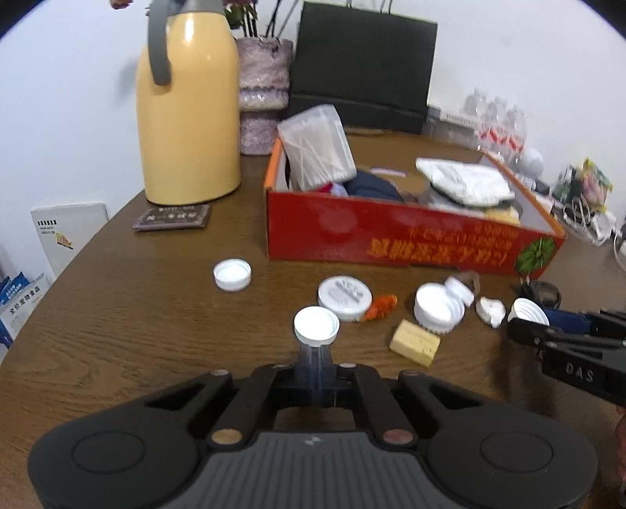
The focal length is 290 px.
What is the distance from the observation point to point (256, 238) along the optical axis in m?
0.288

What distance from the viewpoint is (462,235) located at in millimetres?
237

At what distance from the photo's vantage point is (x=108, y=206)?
27.33 inches

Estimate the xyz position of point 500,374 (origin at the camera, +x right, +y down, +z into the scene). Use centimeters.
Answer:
(14.0, 6.8, 17.8)

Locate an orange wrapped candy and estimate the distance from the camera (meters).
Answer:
(382, 307), 0.212 meters

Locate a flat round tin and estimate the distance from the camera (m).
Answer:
[344,298], 0.215 m

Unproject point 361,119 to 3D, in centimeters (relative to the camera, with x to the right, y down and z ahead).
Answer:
(8.9, -30.5, 47.6)

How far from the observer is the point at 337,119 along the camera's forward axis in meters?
0.272

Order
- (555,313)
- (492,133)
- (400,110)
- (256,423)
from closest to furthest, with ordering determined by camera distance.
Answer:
(256,423) < (555,313) < (400,110) < (492,133)

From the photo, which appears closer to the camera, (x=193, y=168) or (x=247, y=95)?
(x=193, y=168)

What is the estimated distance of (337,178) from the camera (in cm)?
29.0

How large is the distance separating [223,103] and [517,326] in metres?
0.375

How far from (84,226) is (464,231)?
3.338 feet

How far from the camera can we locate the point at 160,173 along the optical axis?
304 millimetres

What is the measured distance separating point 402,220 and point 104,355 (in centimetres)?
25.1

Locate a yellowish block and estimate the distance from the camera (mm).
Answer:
(415, 343), 182 mm

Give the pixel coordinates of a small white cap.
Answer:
[316, 325]

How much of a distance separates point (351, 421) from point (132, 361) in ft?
0.477

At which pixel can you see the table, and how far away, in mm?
(137, 321), 189 mm

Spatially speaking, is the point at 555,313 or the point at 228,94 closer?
the point at 555,313

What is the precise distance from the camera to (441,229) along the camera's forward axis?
232 millimetres

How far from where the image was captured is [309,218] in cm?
22.5
